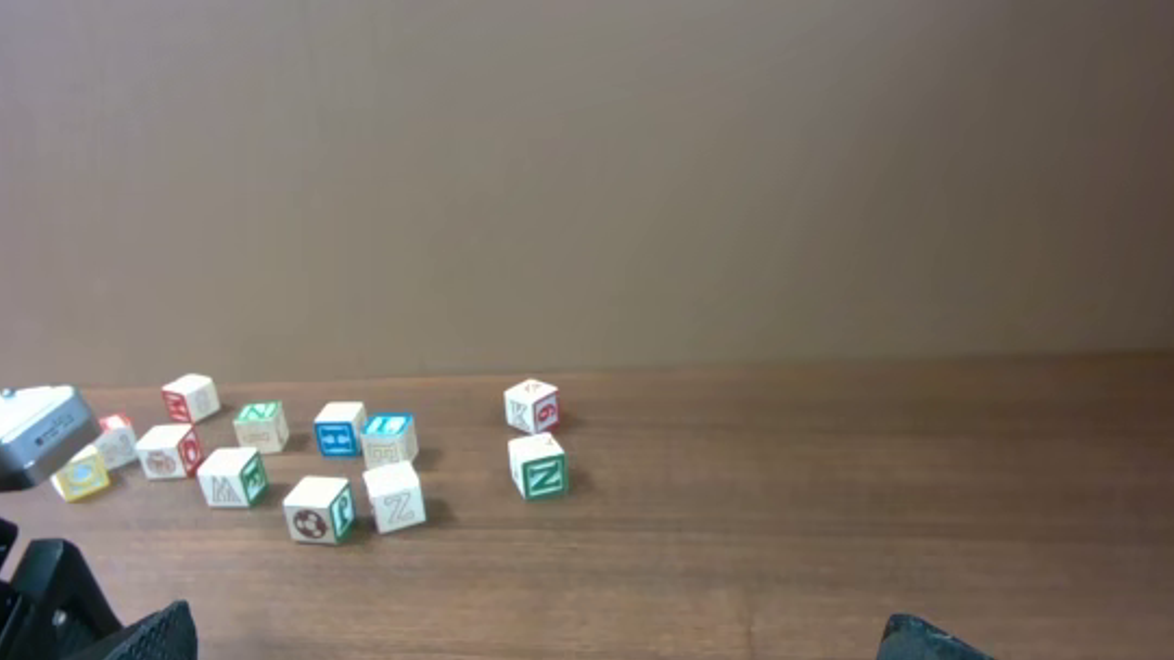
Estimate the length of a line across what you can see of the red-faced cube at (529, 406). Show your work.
Physical span ≈ 4.1 cm
Opposite edges: (505, 409), (559, 404)
Span in pixels = √((559 - 505)² + (409 - 404)²) = 54 px
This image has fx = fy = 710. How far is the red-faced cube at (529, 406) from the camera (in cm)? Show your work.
Depth = focal length × physical span / span in pixels = 710 × 4.1 / 54 = 53.9 cm
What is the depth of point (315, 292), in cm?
63.0
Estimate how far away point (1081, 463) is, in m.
0.446
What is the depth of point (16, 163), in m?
0.599
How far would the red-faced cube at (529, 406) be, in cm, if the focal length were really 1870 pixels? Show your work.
Depth = focal length × physical span / span in pixels = 1870 × 4.1 / 54 = 142.0 cm
